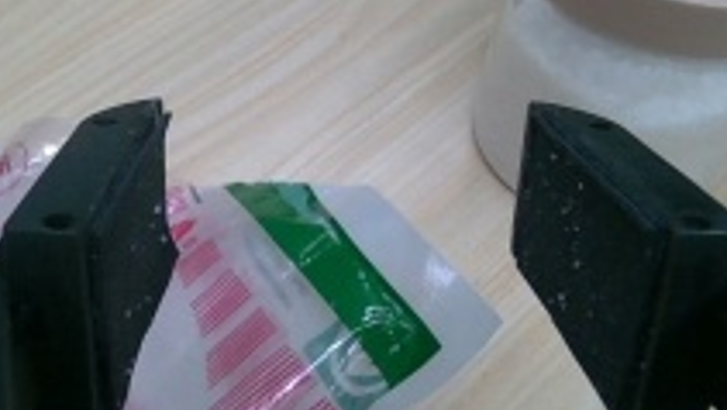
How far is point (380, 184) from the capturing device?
253 millimetres

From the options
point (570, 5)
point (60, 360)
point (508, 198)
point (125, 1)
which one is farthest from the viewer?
point (125, 1)

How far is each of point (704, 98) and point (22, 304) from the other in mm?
176

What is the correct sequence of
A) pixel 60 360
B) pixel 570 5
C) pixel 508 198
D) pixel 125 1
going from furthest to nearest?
pixel 125 1 → pixel 508 198 → pixel 570 5 → pixel 60 360

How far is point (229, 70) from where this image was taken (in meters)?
0.279

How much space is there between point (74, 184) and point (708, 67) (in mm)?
159

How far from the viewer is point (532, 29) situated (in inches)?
8.06

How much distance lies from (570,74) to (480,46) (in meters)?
0.095

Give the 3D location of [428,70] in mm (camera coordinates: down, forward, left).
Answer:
(-51, 284, -24)

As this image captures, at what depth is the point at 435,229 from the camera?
0.801 ft

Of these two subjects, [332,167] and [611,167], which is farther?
[332,167]

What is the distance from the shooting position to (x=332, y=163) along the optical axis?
0.842 ft

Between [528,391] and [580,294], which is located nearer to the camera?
[580,294]

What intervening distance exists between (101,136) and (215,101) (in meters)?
0.181

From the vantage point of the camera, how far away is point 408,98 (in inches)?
10.86

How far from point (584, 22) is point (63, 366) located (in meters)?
0.153

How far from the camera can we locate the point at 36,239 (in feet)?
0.235

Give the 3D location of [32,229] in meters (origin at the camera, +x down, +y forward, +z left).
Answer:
(0.002, 0.072, 0.033)

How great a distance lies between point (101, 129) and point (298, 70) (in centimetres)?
19.0

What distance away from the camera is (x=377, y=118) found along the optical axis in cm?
26.9

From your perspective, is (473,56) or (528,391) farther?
(473,56)

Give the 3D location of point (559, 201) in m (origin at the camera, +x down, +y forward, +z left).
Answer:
(-0.001, 0.099, -0.025)

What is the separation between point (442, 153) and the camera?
26.2 centimetres
